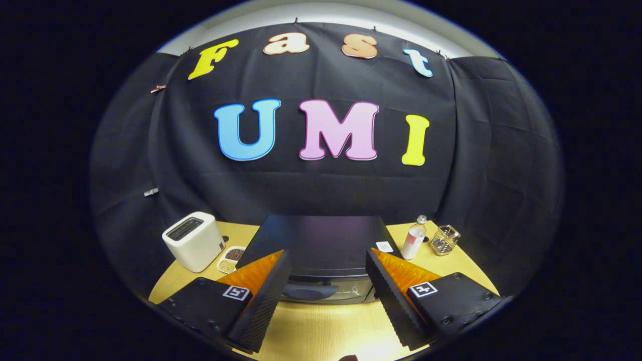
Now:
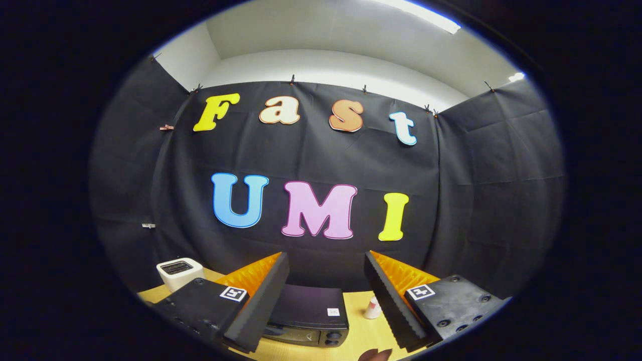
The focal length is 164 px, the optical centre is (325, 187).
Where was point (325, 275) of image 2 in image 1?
[349, 203]
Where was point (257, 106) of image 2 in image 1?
[259, 43]
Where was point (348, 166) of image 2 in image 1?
[367, 86]
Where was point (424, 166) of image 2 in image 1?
[442, 97]
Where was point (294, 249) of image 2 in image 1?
[314, 175]
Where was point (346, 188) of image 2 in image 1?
[368, 105]
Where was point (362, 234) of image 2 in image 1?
[385, 156]
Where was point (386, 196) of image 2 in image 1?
[408, 117]
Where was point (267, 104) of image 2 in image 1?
[270, 40]
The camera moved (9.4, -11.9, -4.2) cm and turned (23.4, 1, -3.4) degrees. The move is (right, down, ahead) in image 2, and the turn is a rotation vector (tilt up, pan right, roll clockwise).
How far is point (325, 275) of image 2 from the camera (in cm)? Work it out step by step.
Same point in image 1: (349, 203)
Lens distortion: too large to triangulate
Depth: about 78.0 cm
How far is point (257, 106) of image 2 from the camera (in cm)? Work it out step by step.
Same point in image 1: (259, 43)
Lens distortion: too large to triangulate
Depth: about 84.3 cm
